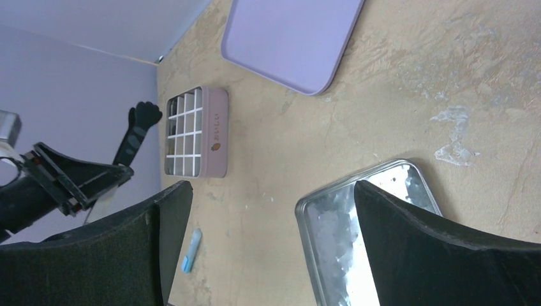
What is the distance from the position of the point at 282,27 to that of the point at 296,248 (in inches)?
13.70

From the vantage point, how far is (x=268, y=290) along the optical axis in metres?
0.454

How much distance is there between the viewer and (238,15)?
0.541 m

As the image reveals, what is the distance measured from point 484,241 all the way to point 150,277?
105mm

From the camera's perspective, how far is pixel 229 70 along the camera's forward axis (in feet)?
1.848

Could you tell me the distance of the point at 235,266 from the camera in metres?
0.524

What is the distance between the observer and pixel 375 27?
0.331 m

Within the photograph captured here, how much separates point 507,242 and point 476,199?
0.222 m

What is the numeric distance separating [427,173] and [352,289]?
16.5 centimetres

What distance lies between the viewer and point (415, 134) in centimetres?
29.3

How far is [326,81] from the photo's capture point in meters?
0.371

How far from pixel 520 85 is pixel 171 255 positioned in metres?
0.295

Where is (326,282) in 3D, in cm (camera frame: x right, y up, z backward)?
(6.7, -16.4, -36.2)

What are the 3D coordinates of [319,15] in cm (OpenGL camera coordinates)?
(6.2, 20.3, -39.3)

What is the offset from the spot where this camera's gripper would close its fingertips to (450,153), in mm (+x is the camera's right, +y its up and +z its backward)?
(172, 19, -119)

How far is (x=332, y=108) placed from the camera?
1.222 ft

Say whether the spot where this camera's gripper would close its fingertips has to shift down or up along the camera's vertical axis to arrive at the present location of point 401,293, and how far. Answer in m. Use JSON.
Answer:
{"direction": "down", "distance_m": 0.032}

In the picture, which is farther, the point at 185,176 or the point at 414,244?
the point at 185,176

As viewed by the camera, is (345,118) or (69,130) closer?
(345,118)

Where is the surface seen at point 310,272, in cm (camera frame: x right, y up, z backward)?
(4.7, -15.8, -37.9)

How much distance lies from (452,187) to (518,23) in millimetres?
151

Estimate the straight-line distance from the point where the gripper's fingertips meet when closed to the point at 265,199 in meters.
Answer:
0.324

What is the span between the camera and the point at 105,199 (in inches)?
16.17

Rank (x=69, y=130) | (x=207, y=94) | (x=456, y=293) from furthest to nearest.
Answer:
(x=69, y=130), (x=207, y=94), (x=456, y=293)

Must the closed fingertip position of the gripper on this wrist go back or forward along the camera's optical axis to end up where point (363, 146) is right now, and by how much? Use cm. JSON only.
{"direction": "forward", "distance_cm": 18.7}

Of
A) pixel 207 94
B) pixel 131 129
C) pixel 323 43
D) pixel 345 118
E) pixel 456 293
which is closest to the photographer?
pixel 456 293

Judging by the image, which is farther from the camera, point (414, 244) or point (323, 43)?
point (323, 43)
